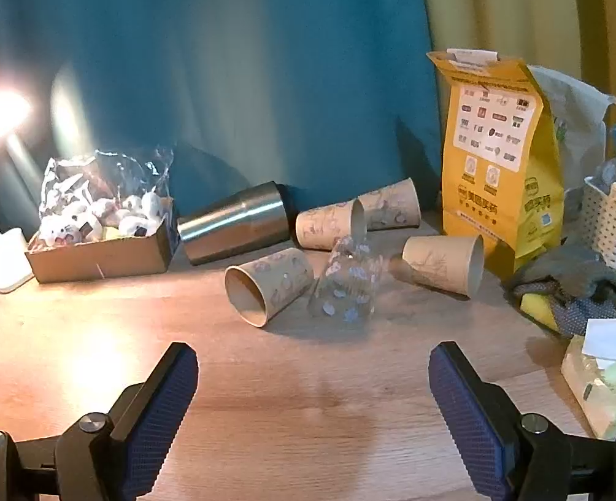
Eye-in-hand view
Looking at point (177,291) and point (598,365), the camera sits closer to point (598,365).
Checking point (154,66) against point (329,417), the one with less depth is point (329,417).
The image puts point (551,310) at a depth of 316 millimetres.
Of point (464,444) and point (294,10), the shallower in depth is point (464,444).
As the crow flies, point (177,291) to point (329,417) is 280 millimetres.
